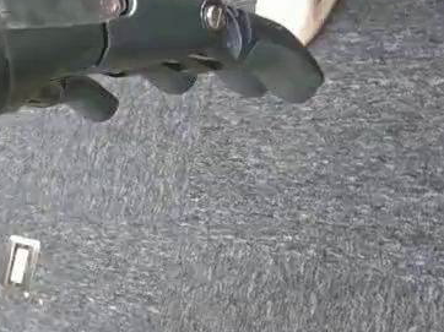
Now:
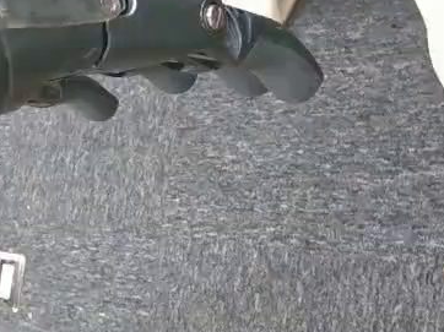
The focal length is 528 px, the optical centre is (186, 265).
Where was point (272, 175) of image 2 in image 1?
[295, 183]
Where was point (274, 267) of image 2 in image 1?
[289, 276]
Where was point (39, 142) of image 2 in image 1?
[62, 129]
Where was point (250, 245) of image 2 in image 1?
[266, 252]
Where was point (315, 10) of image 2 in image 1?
[352, 18]
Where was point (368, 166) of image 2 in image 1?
[394, 182]
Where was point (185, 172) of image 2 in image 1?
[207, 172]
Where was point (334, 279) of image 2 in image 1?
[349, 295]
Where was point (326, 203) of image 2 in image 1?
[348, 217]
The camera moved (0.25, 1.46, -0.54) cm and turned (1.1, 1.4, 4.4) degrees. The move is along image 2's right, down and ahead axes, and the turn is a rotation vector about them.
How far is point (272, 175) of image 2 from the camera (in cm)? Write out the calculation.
Same point in image 1: (295, 183)
Lens distortion: small
Without the rotation = (295, 183) rotated by (-1.1, -1.4, -4.4) degrees = (275, 186)
Shift in y = 186 - 175 = 11 px
Pixels from centre = 186 - 265 = -79 px
Depth = (focal length * move down - pixels from centre * move ahead) / shift = (528 * 1.46 - (-79) * (-0.54)) / 11 = (770.88 - 42.66) / 11 = 728.22 / 11 = 66.2 cm
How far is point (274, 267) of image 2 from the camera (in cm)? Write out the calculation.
Same point in image 1: (289, 276)
Lens distortion: small
Without the rotation = (289, 276) rotated by (-1.1, -1.4, -4.4) degrees = (277, 279)
Shift in y = 279 - 267 = 12 px
Pixels from centre = 279 - 265 = 14 px
Depth = (focal length * move down - pixels from centre * move ahead) / shift = (528 * 1.46 - 14 * (-0.54)) / 12 = (770.88 - (-7.56)) / 12 = 778.44 / 12 = 64.9 cm
